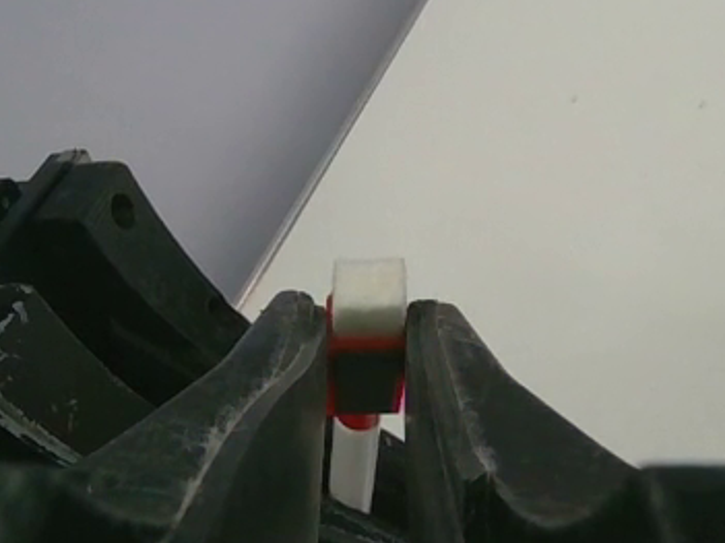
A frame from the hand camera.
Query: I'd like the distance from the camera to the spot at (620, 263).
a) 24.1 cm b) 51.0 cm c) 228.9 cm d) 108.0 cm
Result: b
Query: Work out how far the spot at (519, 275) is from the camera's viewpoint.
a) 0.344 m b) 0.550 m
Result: b
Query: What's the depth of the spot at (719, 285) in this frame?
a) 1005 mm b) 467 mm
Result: b
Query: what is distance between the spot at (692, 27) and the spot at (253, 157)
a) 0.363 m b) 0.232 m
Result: a
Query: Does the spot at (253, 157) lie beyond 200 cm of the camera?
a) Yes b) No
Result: b
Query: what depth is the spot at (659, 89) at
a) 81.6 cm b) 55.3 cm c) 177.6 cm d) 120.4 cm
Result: b
